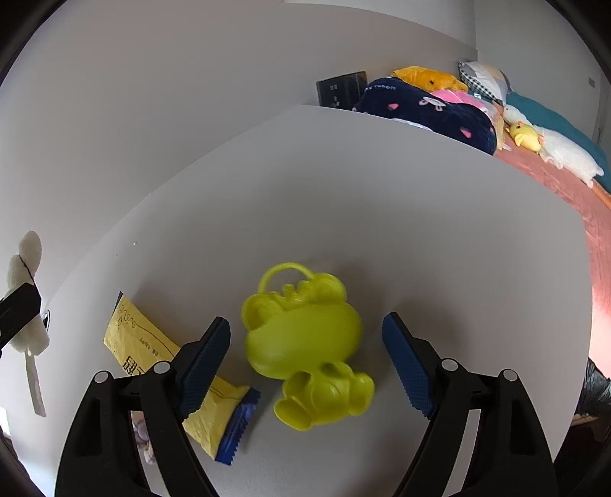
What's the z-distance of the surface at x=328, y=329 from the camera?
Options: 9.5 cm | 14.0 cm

9.5 cm

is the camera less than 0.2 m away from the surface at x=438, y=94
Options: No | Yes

No

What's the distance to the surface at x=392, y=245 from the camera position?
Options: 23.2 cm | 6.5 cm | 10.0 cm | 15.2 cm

15.2 cm

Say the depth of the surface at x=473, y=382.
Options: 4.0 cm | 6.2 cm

6.2 cm

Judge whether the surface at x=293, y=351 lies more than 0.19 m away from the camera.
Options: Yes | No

No

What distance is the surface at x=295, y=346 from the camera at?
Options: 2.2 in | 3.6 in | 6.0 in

3.6 in

